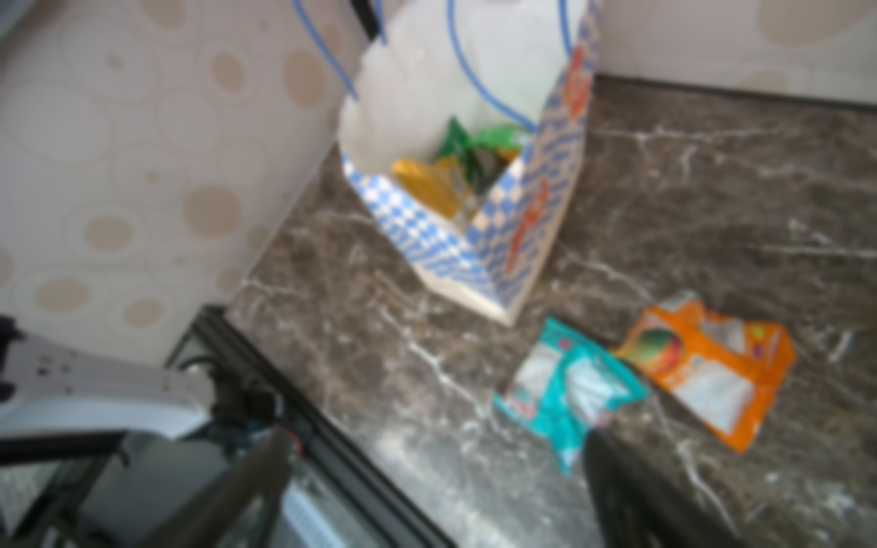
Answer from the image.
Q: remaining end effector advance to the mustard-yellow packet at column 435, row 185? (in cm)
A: 28.3
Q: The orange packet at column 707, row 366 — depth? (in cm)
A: 31.8
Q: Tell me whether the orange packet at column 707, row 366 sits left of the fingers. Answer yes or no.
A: No.
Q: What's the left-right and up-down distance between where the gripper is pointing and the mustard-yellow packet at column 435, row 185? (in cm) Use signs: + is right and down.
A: [-0.5, -1.5]
